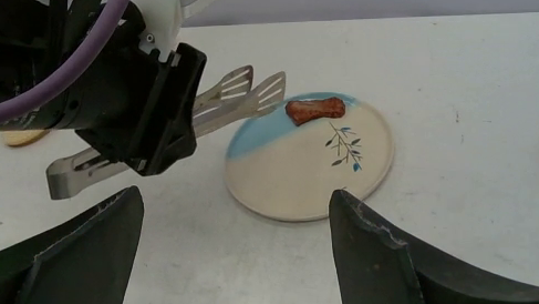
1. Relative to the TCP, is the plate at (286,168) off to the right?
yes
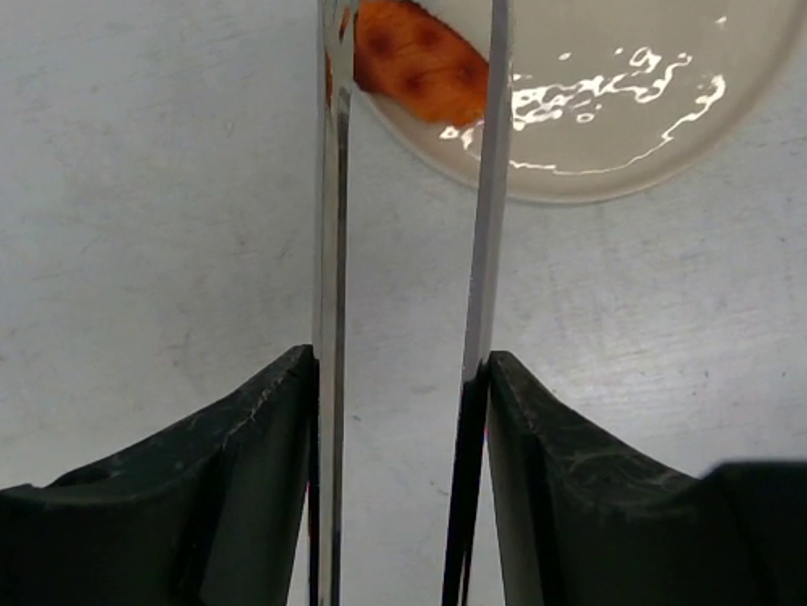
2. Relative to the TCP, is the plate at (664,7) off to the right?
yes
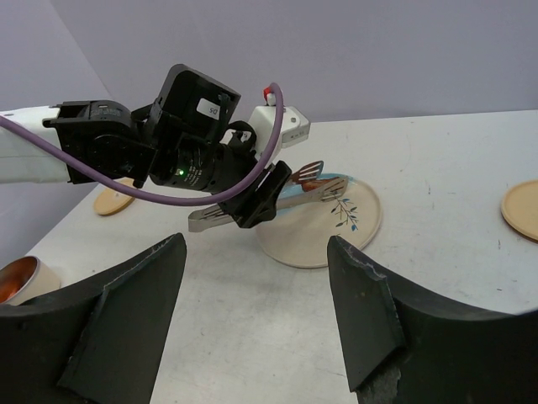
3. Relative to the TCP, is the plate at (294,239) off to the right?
yes
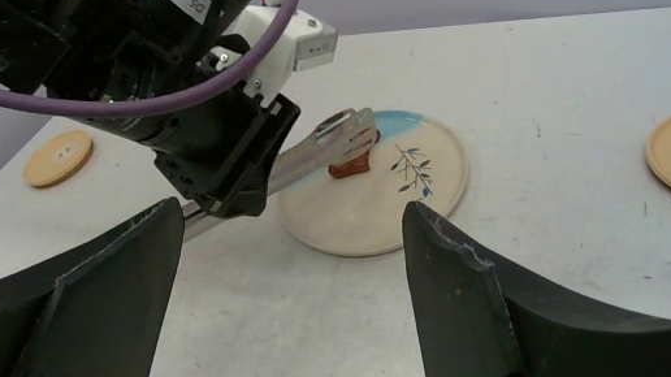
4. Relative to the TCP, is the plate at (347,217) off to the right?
yes
